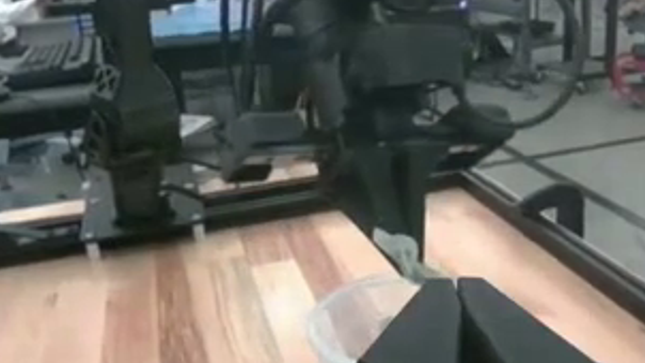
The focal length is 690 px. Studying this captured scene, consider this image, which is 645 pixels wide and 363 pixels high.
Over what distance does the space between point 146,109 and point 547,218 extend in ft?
1.36

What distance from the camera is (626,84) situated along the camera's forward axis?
4.20 meters

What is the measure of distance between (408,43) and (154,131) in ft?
1.32

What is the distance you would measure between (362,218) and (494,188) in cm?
38.8

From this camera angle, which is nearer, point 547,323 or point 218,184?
point 547,323

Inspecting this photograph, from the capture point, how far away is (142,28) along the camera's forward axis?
67.9cm

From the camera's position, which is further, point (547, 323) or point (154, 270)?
point (154, 270)

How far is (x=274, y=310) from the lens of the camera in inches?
23.37

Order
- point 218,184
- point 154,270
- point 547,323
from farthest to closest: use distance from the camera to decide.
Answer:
point 218,184 > point 154,270 > point 547,323

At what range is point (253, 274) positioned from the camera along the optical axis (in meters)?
0.66

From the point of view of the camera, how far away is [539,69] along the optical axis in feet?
15.59

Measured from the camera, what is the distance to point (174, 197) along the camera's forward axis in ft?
2.60

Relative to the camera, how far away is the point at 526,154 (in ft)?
11.43

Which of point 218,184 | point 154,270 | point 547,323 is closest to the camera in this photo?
point 547,323

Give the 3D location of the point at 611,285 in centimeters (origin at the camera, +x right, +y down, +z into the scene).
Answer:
(24.1, 8.6, 55.6)

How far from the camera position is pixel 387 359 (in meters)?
0.08

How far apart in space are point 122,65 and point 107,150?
95mm

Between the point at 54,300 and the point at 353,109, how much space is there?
38.8 centimetres

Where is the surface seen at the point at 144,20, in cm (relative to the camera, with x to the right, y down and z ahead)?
(-16.7, -15.3, 67.8)

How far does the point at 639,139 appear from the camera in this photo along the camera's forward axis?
3.57 m

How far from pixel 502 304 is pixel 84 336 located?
1.811 ft

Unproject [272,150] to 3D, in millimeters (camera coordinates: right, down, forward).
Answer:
(-26, -17, 385)
